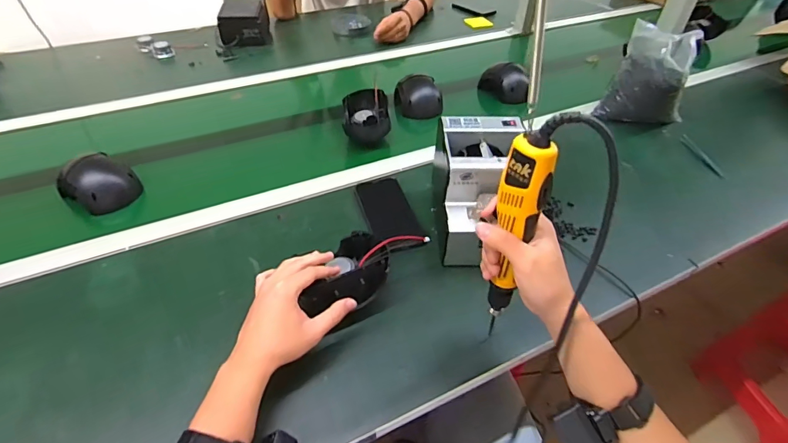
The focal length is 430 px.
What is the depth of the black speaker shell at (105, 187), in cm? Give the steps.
Opposite edges: (65, 164), (132, 202)
Actual size ≈ 12.8 cm
Size in pixels = √((132 − 65)² + (202 − 164)²) = 77 px
Distance from the camera = focal length × actual size / size in pixels = 430 × 12.8 / 77 = 71.5 cm
